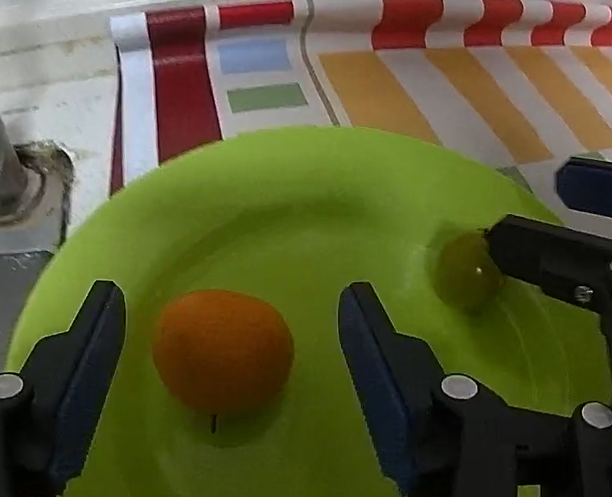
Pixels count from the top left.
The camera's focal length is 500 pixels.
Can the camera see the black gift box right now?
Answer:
no
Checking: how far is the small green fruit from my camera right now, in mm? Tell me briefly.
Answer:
The depth is 169 mm.
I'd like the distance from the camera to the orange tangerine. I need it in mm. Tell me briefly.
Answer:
Estimated at 127 mm.
